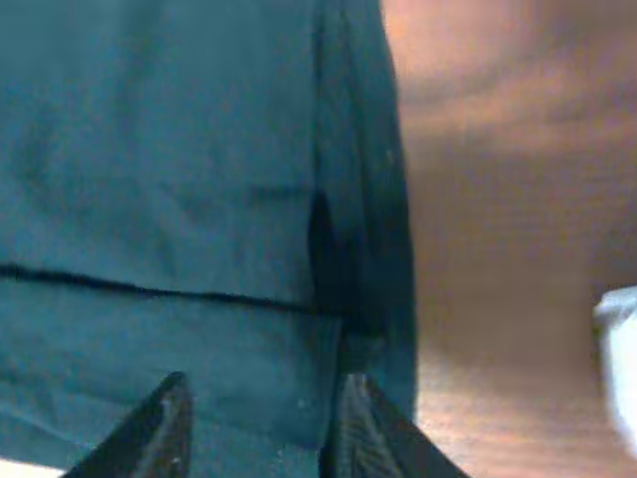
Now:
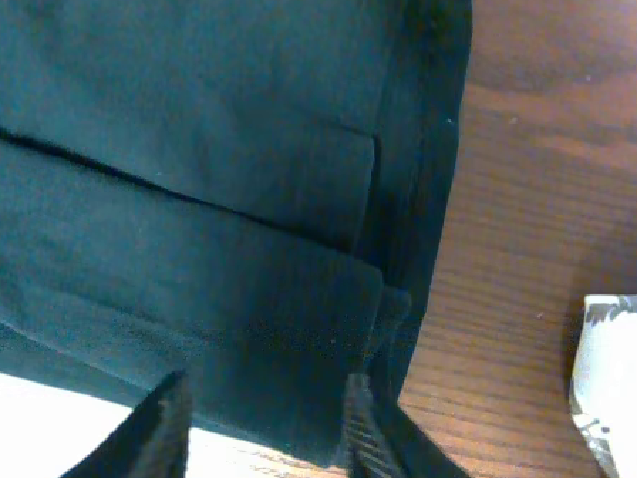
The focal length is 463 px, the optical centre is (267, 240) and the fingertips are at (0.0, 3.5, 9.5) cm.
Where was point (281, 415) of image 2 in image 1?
out of view
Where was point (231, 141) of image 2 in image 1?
[188, 236]
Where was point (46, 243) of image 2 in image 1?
[63, 355]
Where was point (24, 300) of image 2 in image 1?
[55, 407]
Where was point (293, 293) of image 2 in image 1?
[258, 364]
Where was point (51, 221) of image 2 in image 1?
[64, 336]
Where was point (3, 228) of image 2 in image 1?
[31, 349]
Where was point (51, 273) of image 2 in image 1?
[70, 380]
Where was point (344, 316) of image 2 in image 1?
[309, 376]
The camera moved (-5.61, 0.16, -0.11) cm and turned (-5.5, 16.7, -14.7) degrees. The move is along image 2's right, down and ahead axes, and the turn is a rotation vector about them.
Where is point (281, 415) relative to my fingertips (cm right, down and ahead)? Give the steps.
Same point in image 1: out of view, so can't triangulate
Depth by eye ≈ 13.0 cm
Right of the camera = (x - centre x) * depth / focal length = (281 - 267) * 13.0 / 463 = 0.4 cm
Down from the camera = (y - centre y) * depth / focal length = (415 - 240) * 13.0 / 463 = 4.9 cm
Offset = (right, down, depth) - fingertips = (0.4, 4.9, 13.0) - (0.0, 3.5, 9.5) = (0.4, 1.4, 3.5) cm
If I closed now, would that point be between the fingertips? no
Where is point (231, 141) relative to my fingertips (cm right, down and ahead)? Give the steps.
Same point in image 1: (188, 236)
Lens distortion: small
Without the rotation = (188, 236) rotated by (5.5, -16.7, 14.7) degrees = (48, 148)
Parallax in x = 48 - 231 = -183 px
Pixels from centre = 48 - 267 = -219 px
Depth = (focal length * move right - pixels from centre * move ahead) / parallax = (463 * (-5.61) - (-219) * (-0.11)) / (-183) = (-2597.43 - 24.09) / (-183) = -2621.52 / (-183) = 14.3 cm
Right of the camera = (x - centre x) * depth / focal length = (231 - 267) * 14.3 / 463 = -1.1 cm
Down from the camera = (y - centre y) * depth / focal length = (141 - 240) * 14.3 / 463 = -3.1 cm
Offset = (right, down, depth) - fingertips = (-1.1, -3.1, 14.3) - (0.0, 3.5, 9.5) = (-1.1, -6.6, 4.8) cm
If I closed now, would that point be between the fingertips? no
